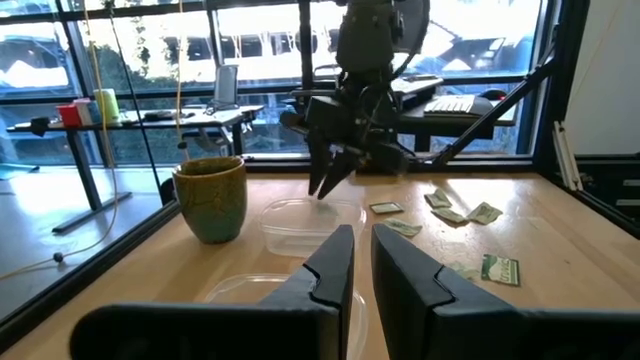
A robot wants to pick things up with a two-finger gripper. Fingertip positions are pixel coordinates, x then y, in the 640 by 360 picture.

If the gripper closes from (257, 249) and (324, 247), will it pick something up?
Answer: Yes

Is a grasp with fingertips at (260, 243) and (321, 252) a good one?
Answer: Yes

